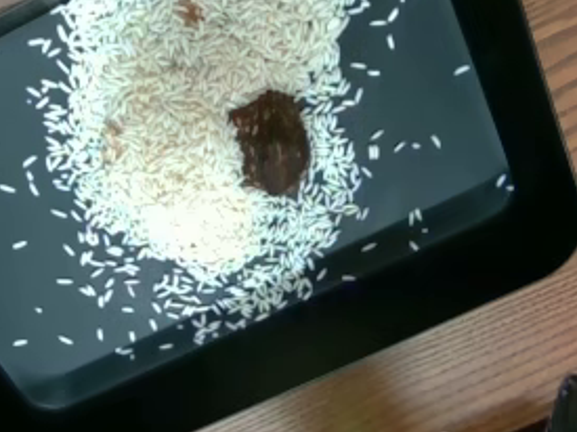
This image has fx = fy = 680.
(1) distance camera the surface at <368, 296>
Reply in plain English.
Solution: The surface at <368, 296> appears at a camera distance of 31.8 cm.
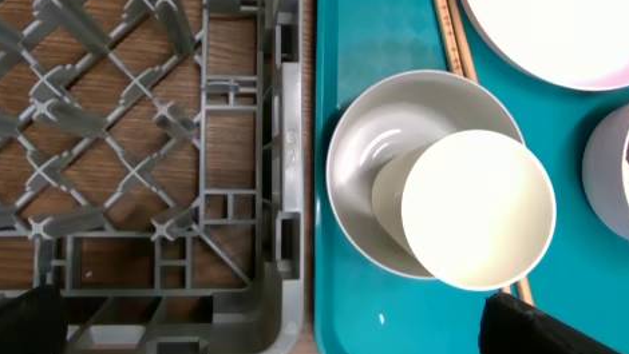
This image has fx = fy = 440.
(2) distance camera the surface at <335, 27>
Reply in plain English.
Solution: The surface at <335, 27> appears at a camera distance of 29.4 cm.
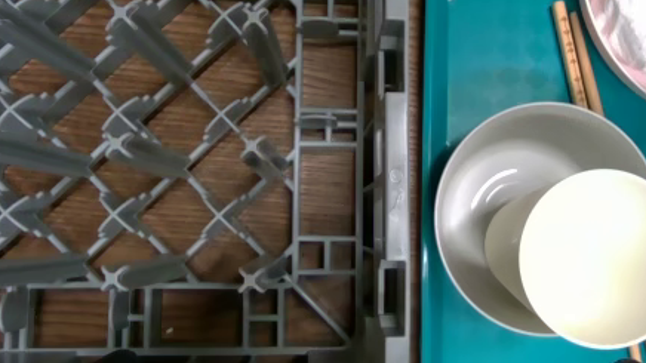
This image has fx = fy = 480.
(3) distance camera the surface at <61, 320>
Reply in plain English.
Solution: The surface at <61, 320> appears at a camera distance of 28.0 cm.
